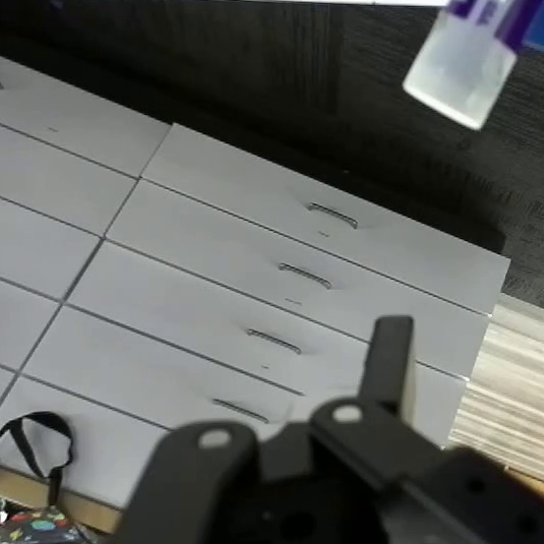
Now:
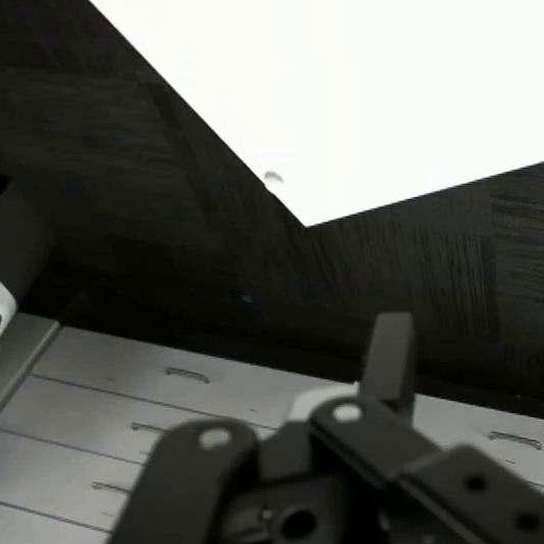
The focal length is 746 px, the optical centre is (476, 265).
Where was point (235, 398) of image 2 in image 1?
[32, 111]
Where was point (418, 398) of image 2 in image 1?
[242, 154]
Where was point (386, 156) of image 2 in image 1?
out of view
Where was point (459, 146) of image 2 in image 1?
out of view
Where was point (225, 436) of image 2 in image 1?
on the gripper
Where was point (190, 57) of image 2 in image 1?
out of view
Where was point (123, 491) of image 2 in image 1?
out of view
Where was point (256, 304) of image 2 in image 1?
[67, 12]
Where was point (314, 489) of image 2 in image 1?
on the gripper
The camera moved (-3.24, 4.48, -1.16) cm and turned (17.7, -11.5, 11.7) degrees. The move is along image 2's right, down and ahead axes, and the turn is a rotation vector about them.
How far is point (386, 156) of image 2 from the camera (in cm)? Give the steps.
In image 1: out of view, so can't triangulate
Estimated depth ~ 36.8 cm
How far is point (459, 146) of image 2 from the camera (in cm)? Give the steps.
In image 1: out of view, so can't triangulate
Estimated depth ~ 35.0 cm
